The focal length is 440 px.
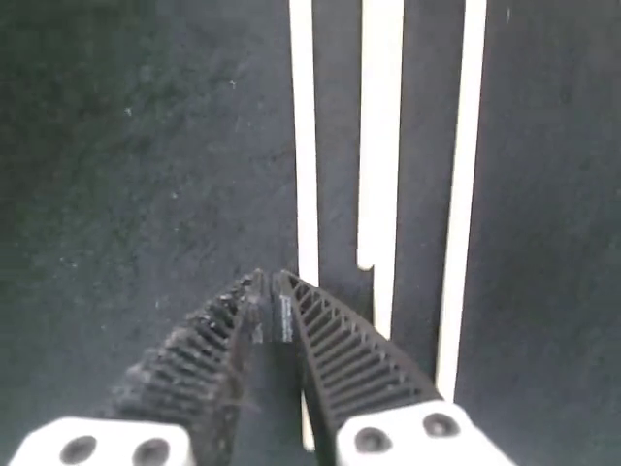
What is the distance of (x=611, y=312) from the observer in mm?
157

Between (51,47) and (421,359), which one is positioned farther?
(421,359)

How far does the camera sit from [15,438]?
0.442 feet

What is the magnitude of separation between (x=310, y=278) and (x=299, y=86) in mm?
58

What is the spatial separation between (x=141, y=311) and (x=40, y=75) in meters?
0.07

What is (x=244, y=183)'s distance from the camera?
0.13 m

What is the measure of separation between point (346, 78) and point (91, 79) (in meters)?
0.07

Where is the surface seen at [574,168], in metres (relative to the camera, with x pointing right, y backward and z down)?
(0.089, -0.146, -0.019)

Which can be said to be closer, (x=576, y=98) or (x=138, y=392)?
(x=138, y=392)

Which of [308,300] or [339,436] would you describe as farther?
[308,300]

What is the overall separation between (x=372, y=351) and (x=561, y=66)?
11.2 cm

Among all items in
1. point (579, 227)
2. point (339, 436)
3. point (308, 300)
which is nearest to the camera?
point (339, 436)

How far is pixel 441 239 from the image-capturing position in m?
0.14

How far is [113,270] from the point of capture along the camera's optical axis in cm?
13.1

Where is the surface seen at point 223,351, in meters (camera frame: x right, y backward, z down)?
(-0.018, -0.096, 0.027)

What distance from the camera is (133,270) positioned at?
132 millimetres

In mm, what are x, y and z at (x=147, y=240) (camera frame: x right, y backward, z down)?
(-47, -131, 4)

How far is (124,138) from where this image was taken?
0.13m

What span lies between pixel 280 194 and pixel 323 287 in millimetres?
33

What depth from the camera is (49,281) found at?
0.423 feet

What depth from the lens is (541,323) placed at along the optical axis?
0.504ft

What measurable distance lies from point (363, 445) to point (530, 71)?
0.12 metres

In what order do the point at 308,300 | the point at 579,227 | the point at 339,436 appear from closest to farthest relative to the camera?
the point at 339,436
the point at 308,300
the point at 579,227
